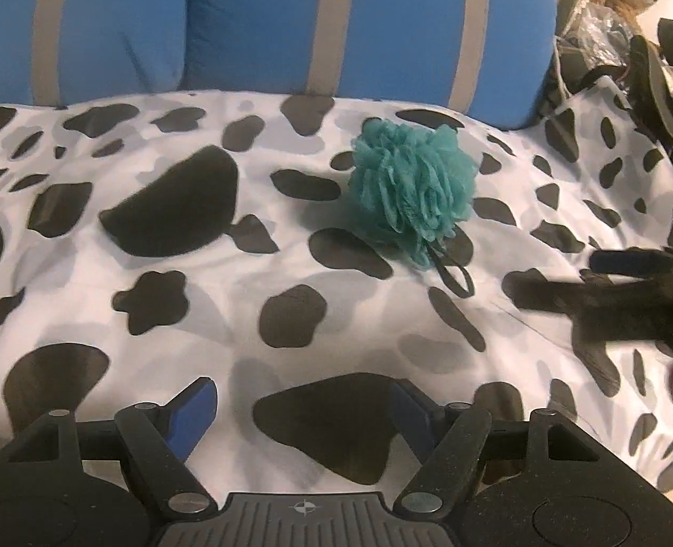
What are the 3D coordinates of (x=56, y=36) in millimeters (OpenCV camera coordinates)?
(-352, -319, 345)

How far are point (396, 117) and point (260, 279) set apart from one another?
34.5 cm

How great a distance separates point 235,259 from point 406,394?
0.221m

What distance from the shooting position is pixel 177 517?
2.05 inches

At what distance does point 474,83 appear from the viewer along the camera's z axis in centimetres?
54.9

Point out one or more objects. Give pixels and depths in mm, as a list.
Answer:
- pouf [413, 196]: 305 mm

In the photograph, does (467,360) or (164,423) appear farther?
(467,360)

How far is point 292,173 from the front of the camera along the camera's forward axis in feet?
1.356

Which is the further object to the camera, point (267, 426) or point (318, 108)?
point (318, 108)

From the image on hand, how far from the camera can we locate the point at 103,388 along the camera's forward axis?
207 millimetres

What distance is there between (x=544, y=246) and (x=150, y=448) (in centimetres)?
42.0

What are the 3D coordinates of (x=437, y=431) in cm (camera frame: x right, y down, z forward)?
(2.8, 4.2, 9.9)

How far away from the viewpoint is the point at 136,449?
71 millimetres

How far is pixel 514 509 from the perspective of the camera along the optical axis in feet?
0.173

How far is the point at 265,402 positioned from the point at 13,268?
24.2 centimetres

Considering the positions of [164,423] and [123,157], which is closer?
[164,423]

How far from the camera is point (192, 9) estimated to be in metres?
0.422

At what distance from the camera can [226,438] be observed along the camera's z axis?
211 mm
